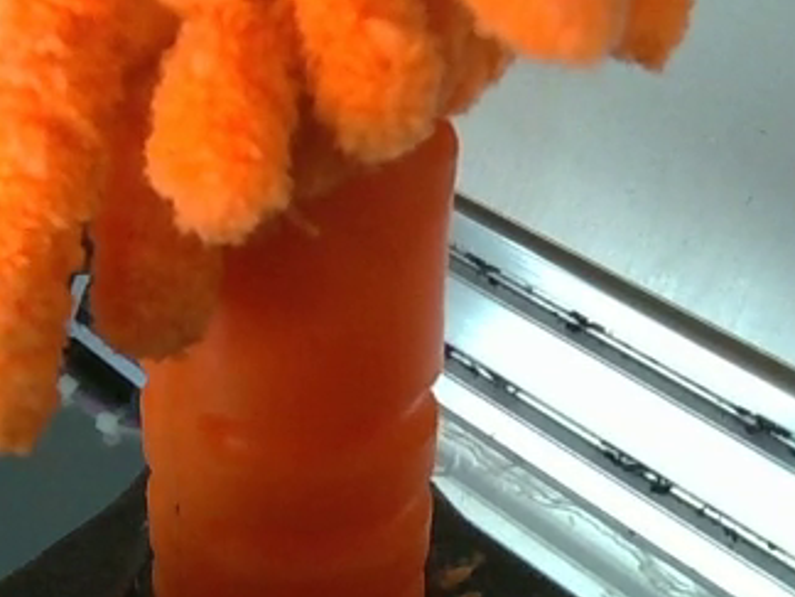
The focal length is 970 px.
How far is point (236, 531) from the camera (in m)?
0.077
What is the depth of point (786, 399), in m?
0.259
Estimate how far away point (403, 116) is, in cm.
5.7
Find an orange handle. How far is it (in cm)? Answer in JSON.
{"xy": [293, 426], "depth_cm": 7.4}
